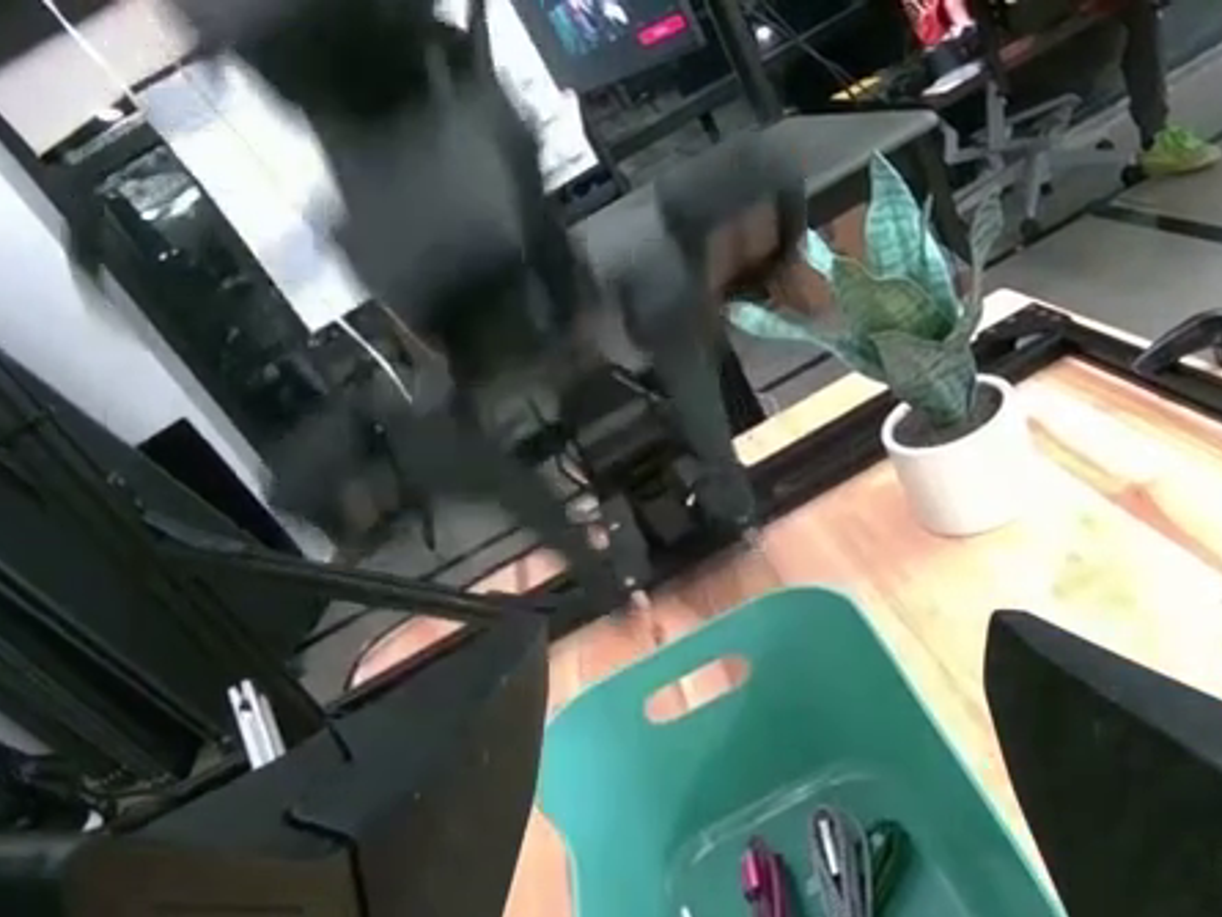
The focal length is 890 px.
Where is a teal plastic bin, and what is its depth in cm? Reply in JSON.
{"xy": [819, 737], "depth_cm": 48.7}
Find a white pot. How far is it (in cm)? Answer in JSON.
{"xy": [965, 479], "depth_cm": 59.7}
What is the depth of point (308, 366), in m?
3.52
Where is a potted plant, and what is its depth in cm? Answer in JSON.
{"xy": [899, 325], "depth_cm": 54.2}
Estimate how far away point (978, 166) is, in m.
3.32
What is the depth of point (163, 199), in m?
3.24
